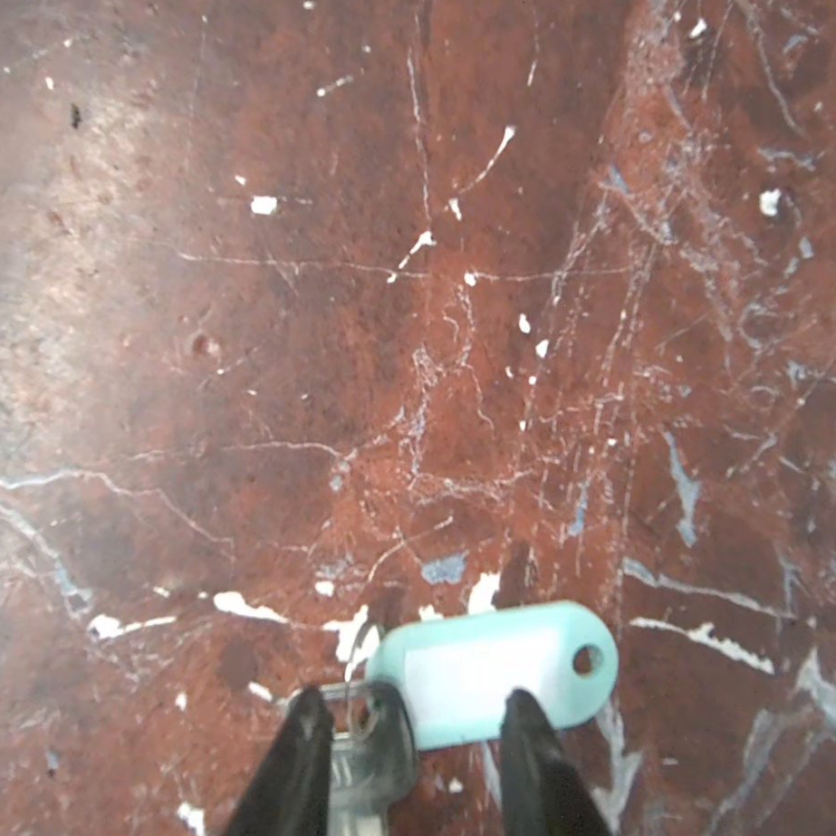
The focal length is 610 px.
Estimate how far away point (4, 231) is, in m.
0.120
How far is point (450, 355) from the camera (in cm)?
12.8
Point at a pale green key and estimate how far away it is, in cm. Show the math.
Position in the image: (457, 663)
Edges: (399, 690), (617, 655)
Apparent size = √((617 − 399)² + (690 − 655)²) = 221 px
Physical size ≈ 4.3 cm
Depth = focal length × physical size / apparent size = 610 × 4.3 / 221 = 11.9 cm
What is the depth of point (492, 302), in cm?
13.0
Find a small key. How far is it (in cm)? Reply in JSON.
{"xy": [372, 761], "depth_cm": 11.3}
